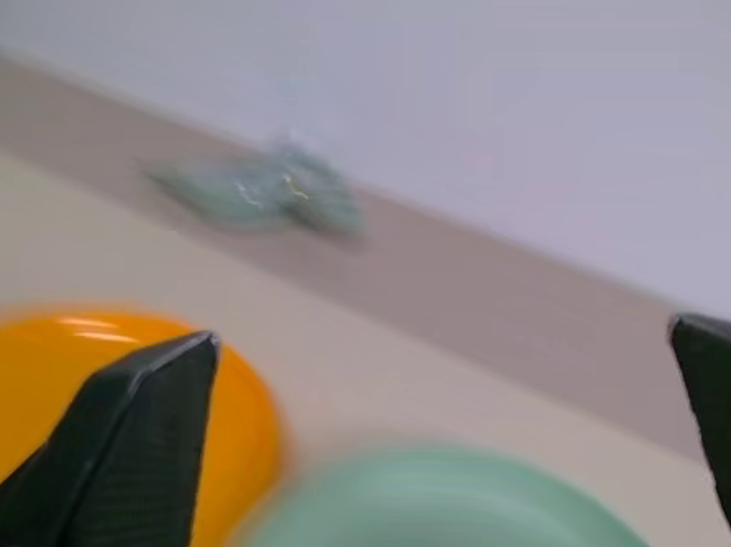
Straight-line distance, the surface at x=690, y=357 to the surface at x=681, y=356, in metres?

I'd say 0.003 m.

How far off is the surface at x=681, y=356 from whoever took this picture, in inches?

It's 3.8 in away.

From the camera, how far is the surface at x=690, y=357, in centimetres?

9.3 cm, roughly.

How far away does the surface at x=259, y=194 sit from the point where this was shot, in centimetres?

I'd estimate 53.9 cm.

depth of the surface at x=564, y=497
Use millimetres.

I'd estimate 298 mm.

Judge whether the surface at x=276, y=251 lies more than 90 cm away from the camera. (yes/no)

no

